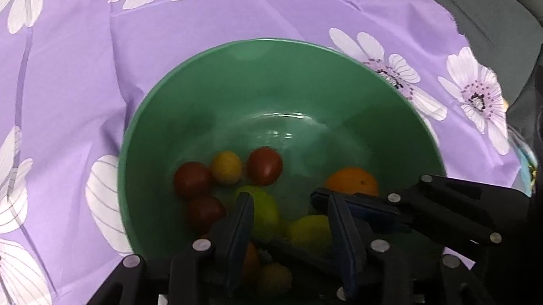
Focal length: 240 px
Between the purple cloth and the yellow-green fruit at pixel (310,232), the more distant from the lens is the purple cloth.
In terms of distance to the camera, between the green bowl and the small yellow fruit at pixel (226,166) the larger belongs to the small yellow fruit.
The depth of the green apple is 15 centimetres.
